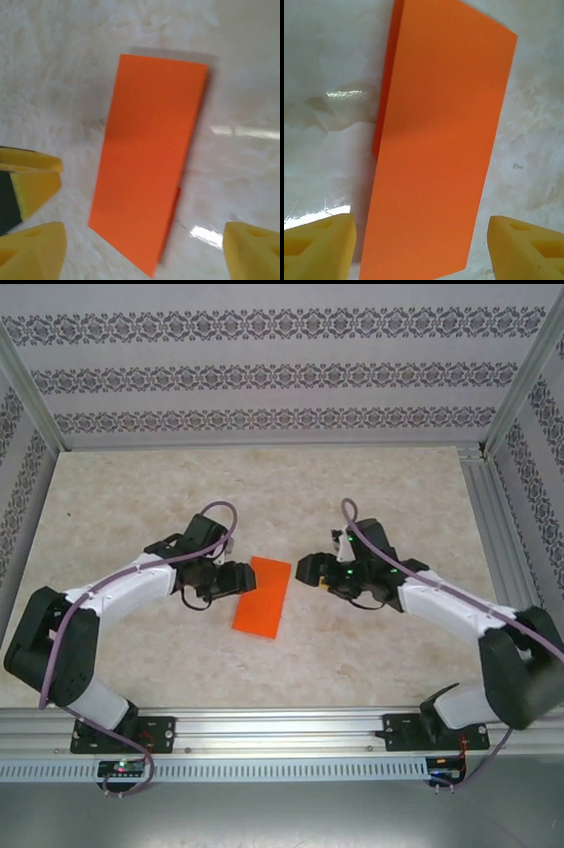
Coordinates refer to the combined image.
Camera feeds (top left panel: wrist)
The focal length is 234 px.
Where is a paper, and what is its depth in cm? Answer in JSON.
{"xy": [150, 160], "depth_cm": 21.2}
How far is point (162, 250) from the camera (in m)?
0.21
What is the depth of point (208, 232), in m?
0.18
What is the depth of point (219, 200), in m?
0.17
